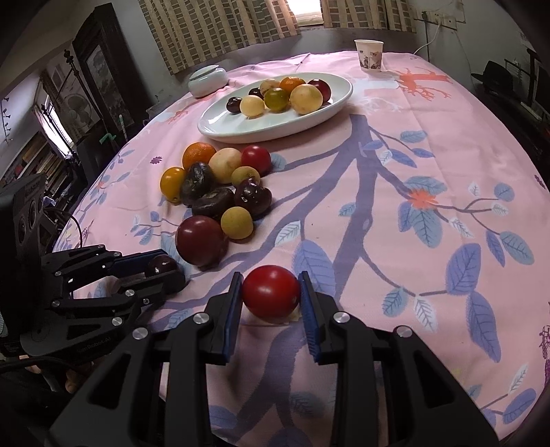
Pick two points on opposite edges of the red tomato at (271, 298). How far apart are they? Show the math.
Real span ≈ 3.0 cm
Endpoints: (271, 264), (271, 321)
Span in pixels = 321 - 264 = 57 px
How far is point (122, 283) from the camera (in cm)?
16.3
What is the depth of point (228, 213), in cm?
16.4
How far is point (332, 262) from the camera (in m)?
0.139
